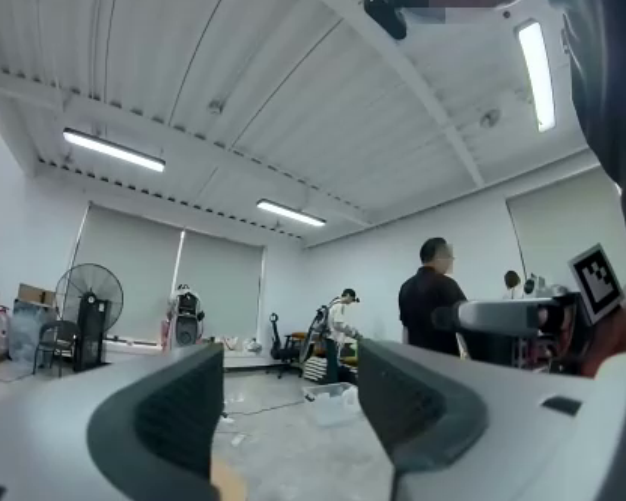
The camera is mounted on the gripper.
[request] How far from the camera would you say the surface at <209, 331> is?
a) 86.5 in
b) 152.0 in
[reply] b) 152.0 in
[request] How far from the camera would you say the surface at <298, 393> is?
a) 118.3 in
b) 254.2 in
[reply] a) 118.3 in
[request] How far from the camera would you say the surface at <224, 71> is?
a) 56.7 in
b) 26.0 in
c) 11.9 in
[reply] a) 56.7 in
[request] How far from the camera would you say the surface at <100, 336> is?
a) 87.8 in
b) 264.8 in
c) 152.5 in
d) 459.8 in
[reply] a) 87.8 in
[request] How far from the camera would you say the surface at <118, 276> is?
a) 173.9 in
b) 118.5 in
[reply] b) 118.5 in
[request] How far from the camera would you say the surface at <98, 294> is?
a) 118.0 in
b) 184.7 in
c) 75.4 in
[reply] c) 75.4 in
